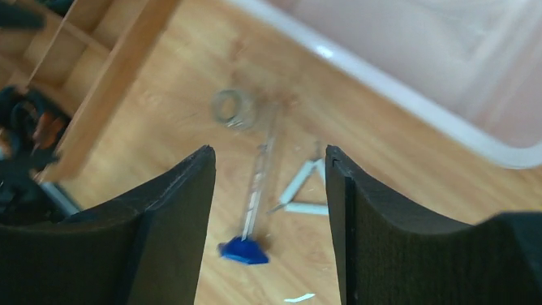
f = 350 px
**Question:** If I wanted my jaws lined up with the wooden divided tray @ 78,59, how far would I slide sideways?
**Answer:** 0.271 m to the left

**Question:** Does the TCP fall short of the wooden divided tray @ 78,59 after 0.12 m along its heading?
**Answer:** yep

